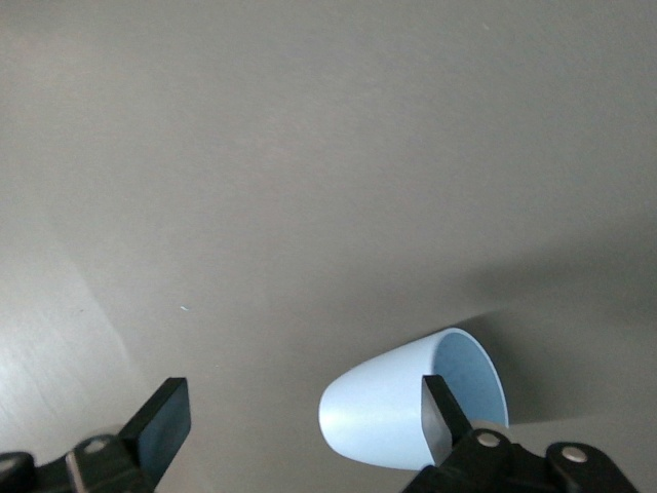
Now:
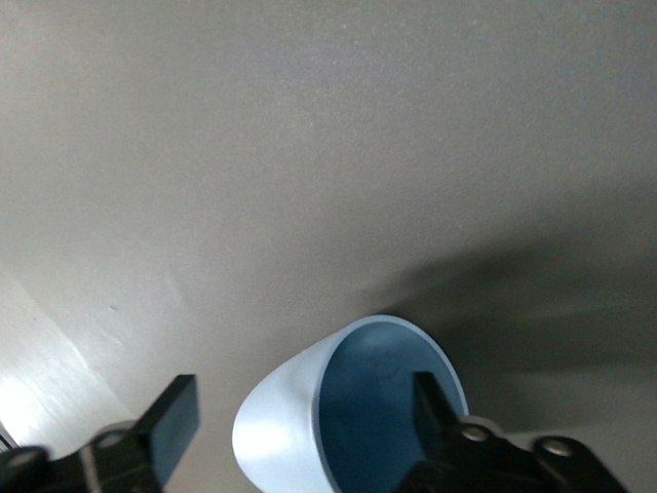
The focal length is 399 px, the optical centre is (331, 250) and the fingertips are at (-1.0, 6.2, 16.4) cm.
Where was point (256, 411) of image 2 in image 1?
[348, 392]
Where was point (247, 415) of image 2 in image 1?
[337, 396]
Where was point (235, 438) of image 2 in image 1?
[322, 415]
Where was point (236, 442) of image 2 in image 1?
[323, 419]
